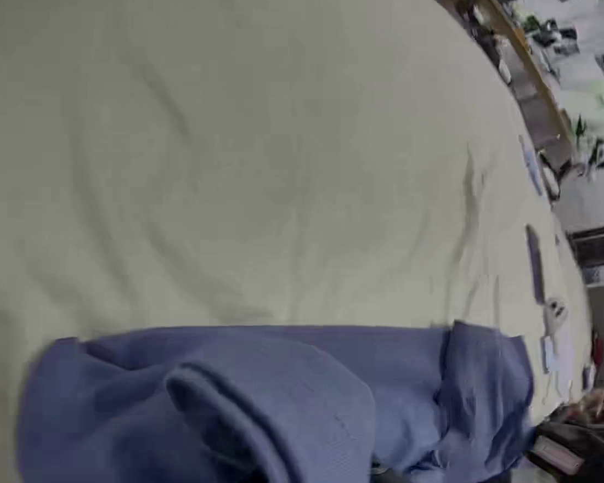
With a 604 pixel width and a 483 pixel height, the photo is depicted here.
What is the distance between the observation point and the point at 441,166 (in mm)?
384

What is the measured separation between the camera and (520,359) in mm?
283

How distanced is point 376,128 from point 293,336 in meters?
0.234

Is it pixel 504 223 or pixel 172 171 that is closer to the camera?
pixel 172 171

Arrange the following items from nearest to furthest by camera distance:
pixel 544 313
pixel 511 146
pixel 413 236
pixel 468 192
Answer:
pixel 413 236 → pixel 468 192 → pixel 544 313 → pixel 511 146

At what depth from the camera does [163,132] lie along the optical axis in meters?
0.177

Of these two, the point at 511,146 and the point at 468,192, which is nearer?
the point at 468,192

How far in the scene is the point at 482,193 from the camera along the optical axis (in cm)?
45.2

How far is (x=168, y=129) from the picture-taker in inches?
7.06

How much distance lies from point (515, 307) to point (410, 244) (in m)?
0.305

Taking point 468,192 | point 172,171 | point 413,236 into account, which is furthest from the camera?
point 468,192

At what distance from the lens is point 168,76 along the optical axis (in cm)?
18.8

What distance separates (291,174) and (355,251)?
3.06 inches

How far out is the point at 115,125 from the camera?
15.9 centimetres

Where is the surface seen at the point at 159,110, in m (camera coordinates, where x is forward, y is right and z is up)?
(0.179, -0.089, 0.086)

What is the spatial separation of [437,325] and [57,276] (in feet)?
1.022

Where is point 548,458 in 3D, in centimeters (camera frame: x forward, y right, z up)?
(14.4, 18.9, -15.3)

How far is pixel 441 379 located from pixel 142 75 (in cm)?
33.4

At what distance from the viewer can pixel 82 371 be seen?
4.27 inches

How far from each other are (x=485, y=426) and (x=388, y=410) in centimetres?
13.9

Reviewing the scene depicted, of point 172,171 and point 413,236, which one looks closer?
point 172,171

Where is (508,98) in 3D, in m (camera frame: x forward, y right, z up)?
(0.987, 0.773, 0.609)

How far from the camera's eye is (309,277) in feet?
0.690
